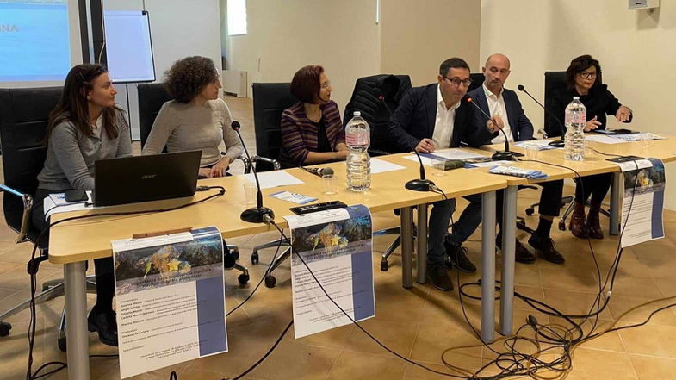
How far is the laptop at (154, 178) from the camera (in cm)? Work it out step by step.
Edge pixels: (94, 184), (198, 172)
True size across the line of sight: about 32.0 cm
Apparent size = sqrt((198 - 94)^2 + (184 - 172)^2) = 105 px
Focal length: about 590 px
Distance = focal length * true size / apparent size = 590 * 32.0 / 105 = 179.8 cm
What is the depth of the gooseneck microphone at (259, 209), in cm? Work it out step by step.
Edge pixels: (239, 122), (248, 223)
True size across the line of sight: about 28.7 cm
Apparent size = sqrt((248 - 239)^2 + (223 - 122)^2) = 101 px
Distance = focal length * true size / apparent size = 590 * 28.7 / 101 = 167.7 cm
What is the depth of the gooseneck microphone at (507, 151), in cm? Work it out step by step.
Edge pixels: (467, 96), (514, 159)
True size across the line of sight: about 33.9 cm
Apparent size = sqrt((514 - 467)^2 + (159 - 96)^2) = 79 px
Distance = focal length * true size / apparent size = 590 * 33.9 / 79 = 253.2 cm
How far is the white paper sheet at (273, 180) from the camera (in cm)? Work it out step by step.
Edge pixels: (243, 175), (303, 183)
True size across the line of sight: about 22.4 cm
Apparent size = sqrt((303 - 243)^2 + (183 - 175)^2) = 61 px
Distance = focal length * true size / apparent size = 590 * 22.4 / 61 = 216.7 cm
